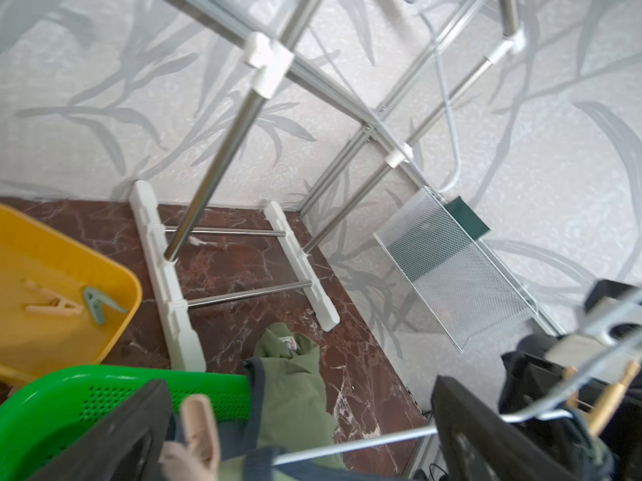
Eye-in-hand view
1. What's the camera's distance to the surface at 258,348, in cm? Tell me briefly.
Around 50.5 centimetres.
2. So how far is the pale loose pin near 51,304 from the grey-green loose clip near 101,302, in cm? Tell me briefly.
~5.6 centimetres
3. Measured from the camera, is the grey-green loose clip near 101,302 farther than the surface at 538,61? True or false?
false
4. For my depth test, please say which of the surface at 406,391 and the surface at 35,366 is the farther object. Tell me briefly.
It would be the surface at 406,391.
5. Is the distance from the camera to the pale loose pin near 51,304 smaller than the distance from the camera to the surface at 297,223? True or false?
true
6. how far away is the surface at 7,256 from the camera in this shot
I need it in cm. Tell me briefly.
Depth: 33.9 centimetres.
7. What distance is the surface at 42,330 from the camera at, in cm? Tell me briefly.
About 32.2 centimetres.
